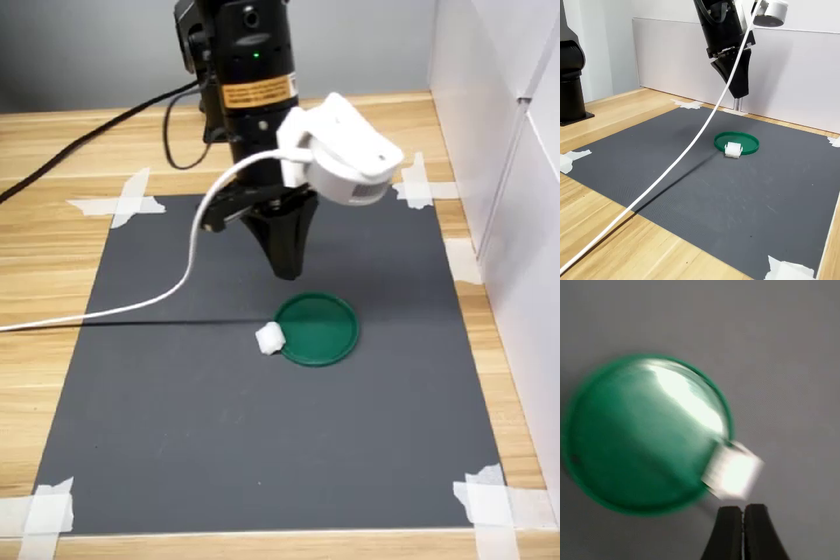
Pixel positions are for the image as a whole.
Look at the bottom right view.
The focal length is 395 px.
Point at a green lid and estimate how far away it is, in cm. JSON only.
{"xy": [644, 433], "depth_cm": 21.1}
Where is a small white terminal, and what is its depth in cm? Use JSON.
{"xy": [733, 470], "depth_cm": 21.5}
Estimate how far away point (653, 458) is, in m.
0.214
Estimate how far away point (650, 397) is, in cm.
20.9
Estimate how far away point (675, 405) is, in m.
0.213
